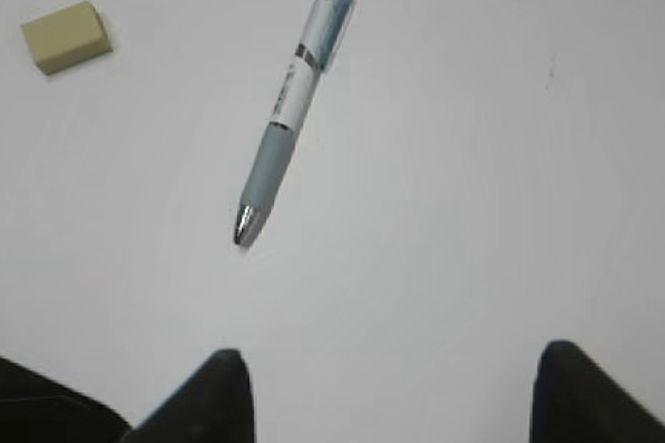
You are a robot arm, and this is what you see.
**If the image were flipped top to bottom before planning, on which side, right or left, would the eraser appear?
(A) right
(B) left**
(B)

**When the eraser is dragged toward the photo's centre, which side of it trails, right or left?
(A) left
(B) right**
(A)

